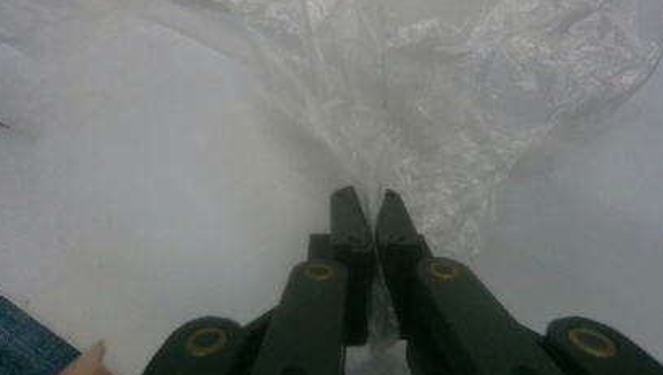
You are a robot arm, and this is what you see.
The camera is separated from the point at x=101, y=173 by 13.6 cm.
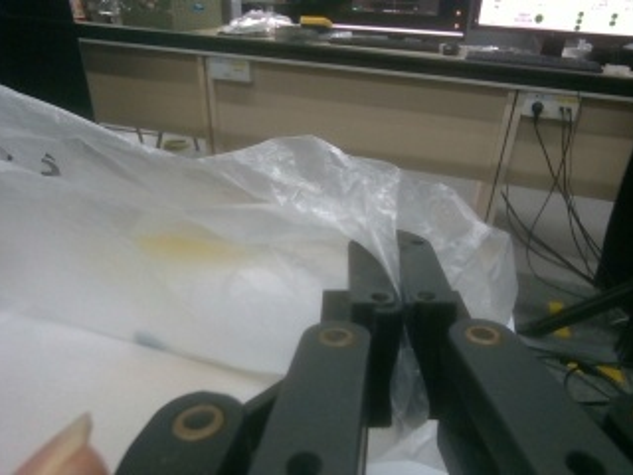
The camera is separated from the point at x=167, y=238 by 17.5 cm.
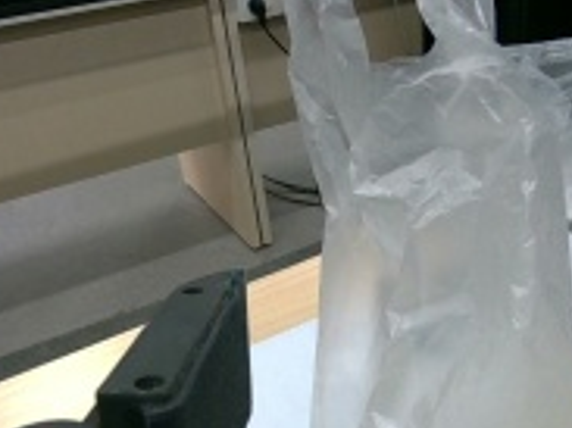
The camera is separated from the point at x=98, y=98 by 157.4 cm.
